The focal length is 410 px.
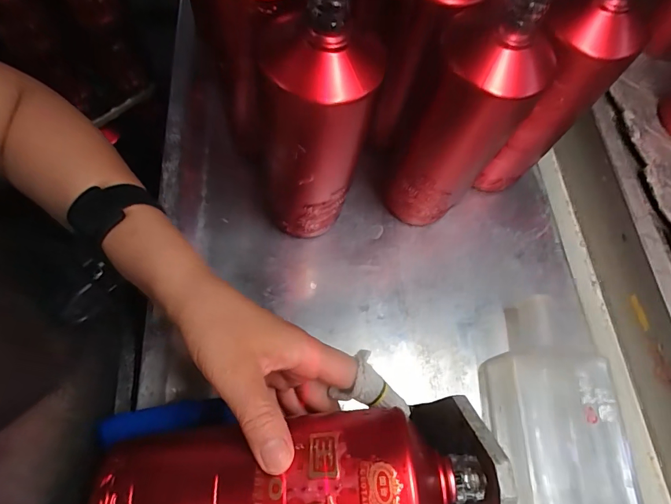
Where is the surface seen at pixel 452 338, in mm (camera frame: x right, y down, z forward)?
(109, 82, 380)

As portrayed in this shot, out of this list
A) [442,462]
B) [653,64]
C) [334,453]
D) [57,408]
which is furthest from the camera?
[653,64]

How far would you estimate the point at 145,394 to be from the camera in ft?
1.040

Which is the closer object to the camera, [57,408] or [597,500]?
[57,408]

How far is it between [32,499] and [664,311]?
1.674 ft

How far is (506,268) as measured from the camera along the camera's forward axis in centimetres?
41.5

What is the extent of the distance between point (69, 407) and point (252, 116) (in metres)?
0.256

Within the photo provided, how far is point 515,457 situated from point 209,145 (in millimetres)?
399

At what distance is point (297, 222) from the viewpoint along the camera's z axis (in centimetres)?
36.8

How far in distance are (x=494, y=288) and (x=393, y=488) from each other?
0.846ft

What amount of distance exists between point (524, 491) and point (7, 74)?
1.586 ft

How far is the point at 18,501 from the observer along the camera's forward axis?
0.216 metres

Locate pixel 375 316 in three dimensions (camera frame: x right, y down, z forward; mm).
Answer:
(37, 61, 377)

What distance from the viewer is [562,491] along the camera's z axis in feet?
0.943

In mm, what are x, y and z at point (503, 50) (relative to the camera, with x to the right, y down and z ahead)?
(104, -124, 264)

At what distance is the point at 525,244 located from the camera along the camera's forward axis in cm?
43.1

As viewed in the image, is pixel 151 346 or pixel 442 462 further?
pixel 151 346

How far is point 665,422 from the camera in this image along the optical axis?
14.53 inches

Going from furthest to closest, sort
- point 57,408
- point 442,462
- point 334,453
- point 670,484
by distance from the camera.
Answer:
point 670,484 > point 57,408 > point 442,462 > point 334,453

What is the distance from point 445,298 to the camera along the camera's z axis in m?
0.391

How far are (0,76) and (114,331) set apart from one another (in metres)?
0.198

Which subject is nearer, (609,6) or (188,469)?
(188,469)

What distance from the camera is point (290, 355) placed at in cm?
23.5
